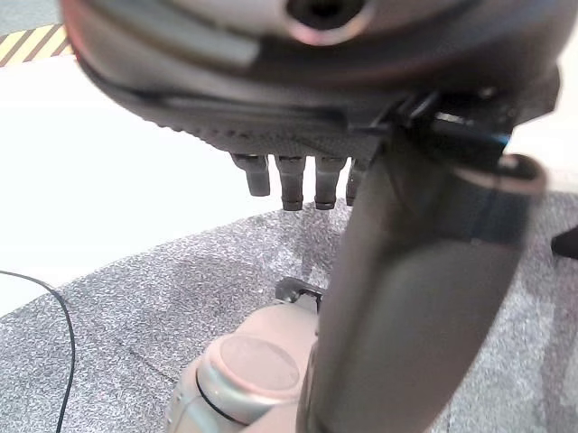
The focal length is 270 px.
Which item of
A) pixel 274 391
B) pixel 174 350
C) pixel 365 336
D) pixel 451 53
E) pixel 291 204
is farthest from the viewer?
pixel 174 350

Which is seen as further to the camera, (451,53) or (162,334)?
(162,334)

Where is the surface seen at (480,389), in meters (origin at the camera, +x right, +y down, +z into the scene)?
(0.329, 0.299, 0.503)

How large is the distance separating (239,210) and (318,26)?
49.7cm

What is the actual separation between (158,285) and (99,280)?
105mm

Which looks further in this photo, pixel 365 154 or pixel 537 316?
pixel 537 316

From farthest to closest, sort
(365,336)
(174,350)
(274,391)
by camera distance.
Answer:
(174,350) → (274,391) → (365,336)

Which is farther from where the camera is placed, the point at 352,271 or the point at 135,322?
the point at 135,322

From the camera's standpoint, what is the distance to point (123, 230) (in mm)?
513

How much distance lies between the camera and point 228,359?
157 mm

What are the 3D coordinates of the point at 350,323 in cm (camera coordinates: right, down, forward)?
(1.2, 2.4, 6.7)

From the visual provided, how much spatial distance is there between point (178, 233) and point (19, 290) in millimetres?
298

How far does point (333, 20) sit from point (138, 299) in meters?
0.570

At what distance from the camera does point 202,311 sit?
1.644 ft

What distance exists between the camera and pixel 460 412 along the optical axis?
19.56 inches

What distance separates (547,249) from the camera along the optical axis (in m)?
0.539

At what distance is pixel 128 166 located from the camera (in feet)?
1.731

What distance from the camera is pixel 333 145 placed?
7.5 centimetres

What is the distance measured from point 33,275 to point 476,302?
0.686 metres

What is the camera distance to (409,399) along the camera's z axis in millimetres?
71

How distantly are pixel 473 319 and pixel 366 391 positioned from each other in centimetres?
3.3

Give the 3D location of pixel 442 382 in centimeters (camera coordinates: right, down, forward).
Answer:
(3.6, 3.9, 6.9)

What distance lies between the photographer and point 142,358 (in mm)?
487
